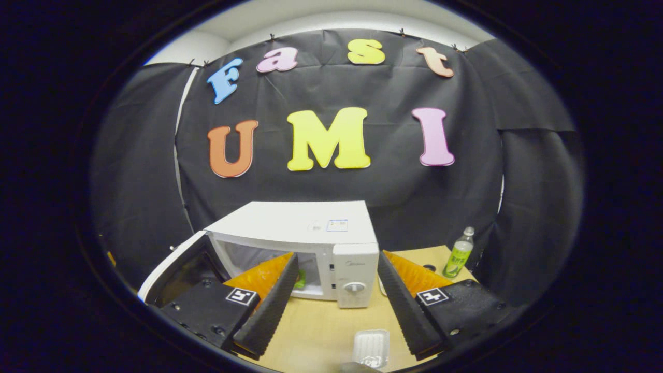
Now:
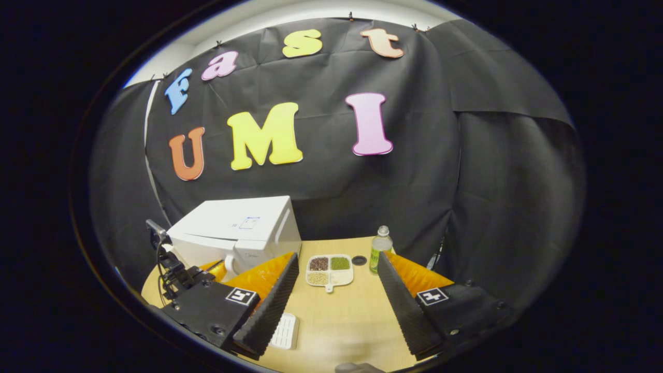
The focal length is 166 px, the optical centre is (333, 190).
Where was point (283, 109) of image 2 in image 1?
[352, 113]
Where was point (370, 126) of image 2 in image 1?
[434, 138]
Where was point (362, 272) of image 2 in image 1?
hidden
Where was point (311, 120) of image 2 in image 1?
[379, 127]
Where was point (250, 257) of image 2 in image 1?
[353, 265]
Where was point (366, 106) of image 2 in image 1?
[430, 120]
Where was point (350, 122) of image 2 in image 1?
[417, 133]
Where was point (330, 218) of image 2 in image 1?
[391, 229]
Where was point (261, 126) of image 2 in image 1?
[327, 128]
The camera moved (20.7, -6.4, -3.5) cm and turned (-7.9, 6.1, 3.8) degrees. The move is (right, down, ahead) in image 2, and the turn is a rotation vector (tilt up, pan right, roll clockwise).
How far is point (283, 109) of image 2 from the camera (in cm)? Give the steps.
Match in image 1: (352, 113)
Lens distortion: too large to triangulate
Estimated depth ≈ 62.7 cm
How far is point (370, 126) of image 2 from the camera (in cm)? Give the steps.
Match in image 1: (434, 138)
Lens distortion: too large to triangulate
Estimated depth ≈ 63.5 cm
